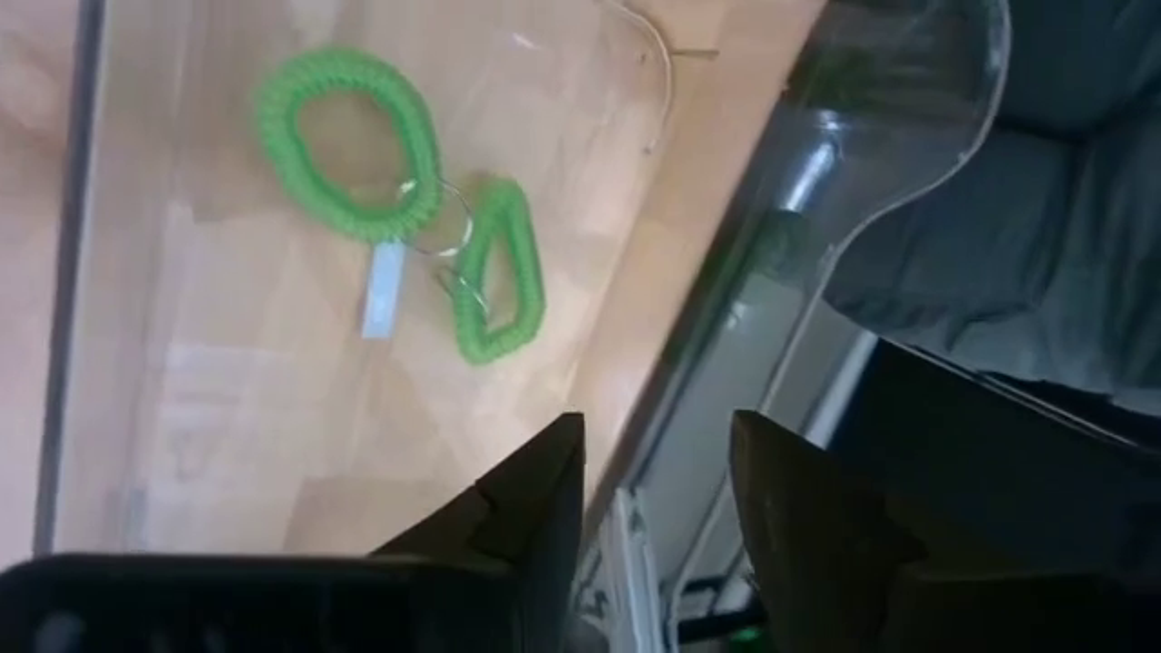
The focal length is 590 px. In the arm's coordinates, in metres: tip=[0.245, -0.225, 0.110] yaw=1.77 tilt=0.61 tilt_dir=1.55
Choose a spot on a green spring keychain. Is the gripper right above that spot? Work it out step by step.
Green spring keychain: at (329, 71)
Where the gripper would land: (421, 259)
Offset right in the picture: about -0.019 m
Offset up in the picture: about 0.059 m
Picture right, in the arm's axes = (cos(yaw), sin(yaw)) = (cos(1.77), sin(1.77)) = (-0.198, 0.980)
Picture up, in the arm's axes = (-sin(yaw), cos(yaw)) = (-0.980, -0.198)
Move = offset right * picture right + offset up * picture up = -0.019 * (-0.198, 0.980) + 0.059 * (-0.980, -0.198) = (-0.054, -0.030) m
Goal = tip + move = (0.245, -0.225) + (-0.054, -0.030) = (0.191, -0.255) m
Length of the move = sqrt((-0.054)^2 + (-0.030)^2) = 0.062 m
Lined up (within 0.02 m)? 0.062 >= 0.02, so no
